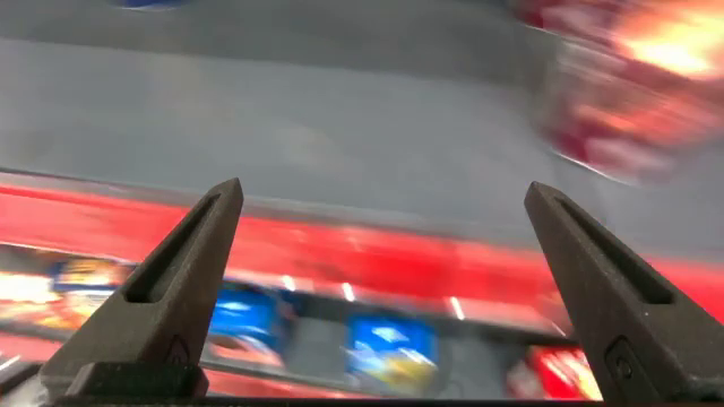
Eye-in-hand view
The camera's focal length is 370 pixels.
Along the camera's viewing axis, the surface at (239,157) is 21.6 centimeters out.
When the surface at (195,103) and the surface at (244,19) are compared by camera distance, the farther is the surface at (244,19).
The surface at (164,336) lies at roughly 7.1 centimeters from the camera.
